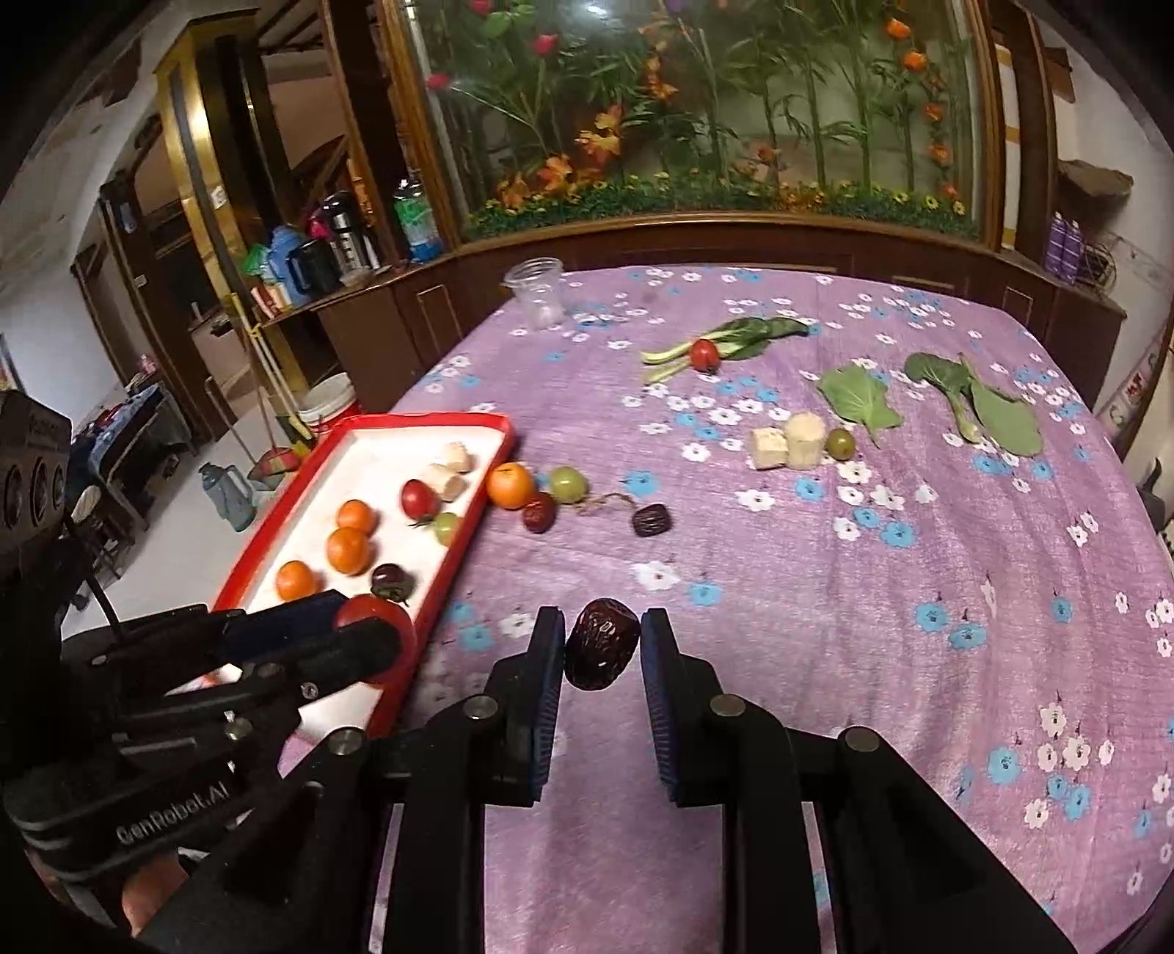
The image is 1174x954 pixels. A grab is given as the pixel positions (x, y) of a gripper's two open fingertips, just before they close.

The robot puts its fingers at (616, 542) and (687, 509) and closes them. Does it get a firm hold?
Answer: Yes

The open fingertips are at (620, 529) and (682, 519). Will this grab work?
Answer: Yes

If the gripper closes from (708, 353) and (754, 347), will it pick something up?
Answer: No

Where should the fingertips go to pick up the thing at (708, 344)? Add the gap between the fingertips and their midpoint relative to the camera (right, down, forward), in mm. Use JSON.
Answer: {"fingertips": [[677, 364], [725, 356]], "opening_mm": 52, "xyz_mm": [105, -149, 438]}

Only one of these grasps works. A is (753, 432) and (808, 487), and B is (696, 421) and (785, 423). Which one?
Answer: A

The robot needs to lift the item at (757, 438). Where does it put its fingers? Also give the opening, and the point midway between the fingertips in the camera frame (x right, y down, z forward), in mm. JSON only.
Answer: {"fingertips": [[738, 453], [832, 456]], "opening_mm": 75, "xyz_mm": [142, -39, 321]}

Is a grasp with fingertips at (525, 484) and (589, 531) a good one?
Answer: No

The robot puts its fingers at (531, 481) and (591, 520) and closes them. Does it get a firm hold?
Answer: No

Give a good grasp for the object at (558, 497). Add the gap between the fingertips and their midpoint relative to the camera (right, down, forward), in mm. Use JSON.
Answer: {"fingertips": [[517, 540], [588, 475]], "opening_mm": 77, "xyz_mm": [-32, 0, 328]}

